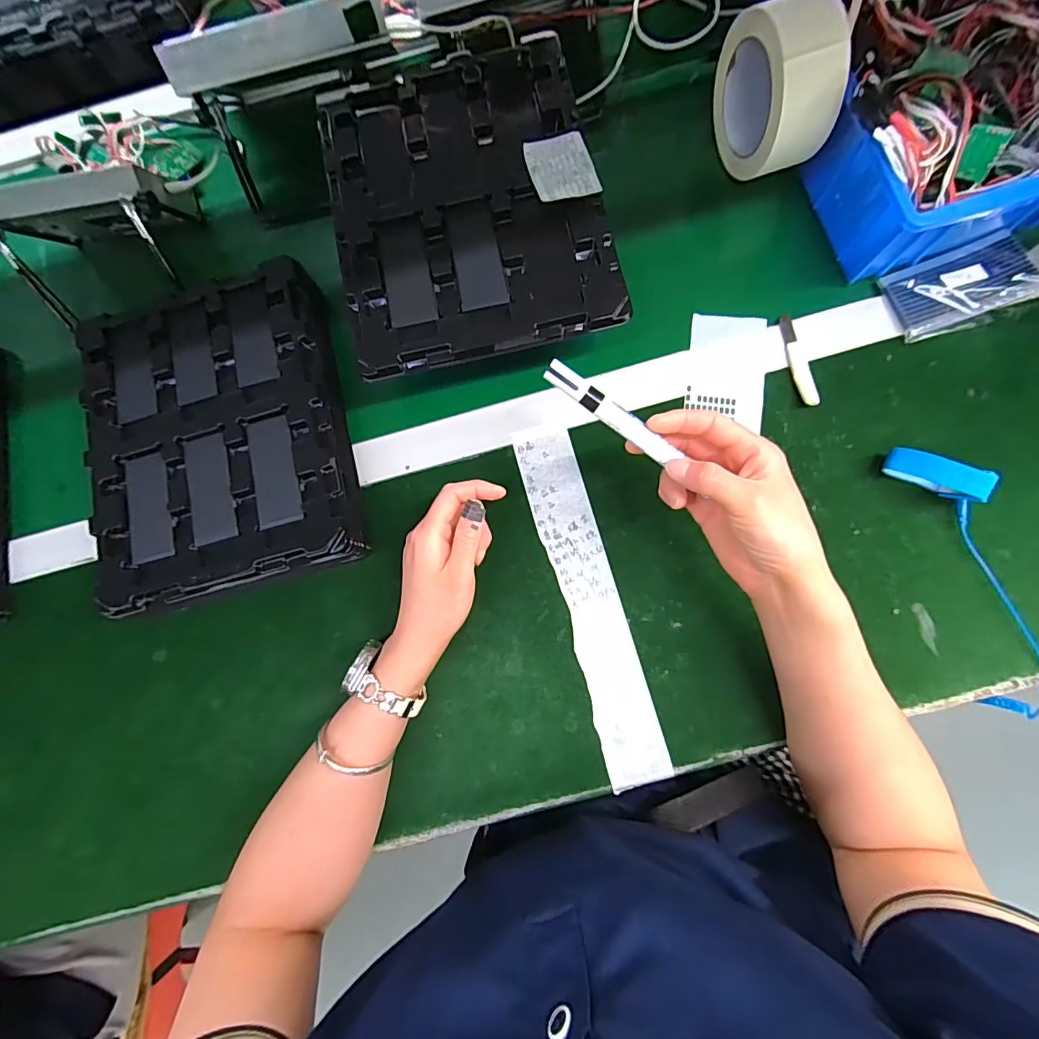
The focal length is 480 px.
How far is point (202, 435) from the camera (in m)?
0.403
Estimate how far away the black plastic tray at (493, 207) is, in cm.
39.4
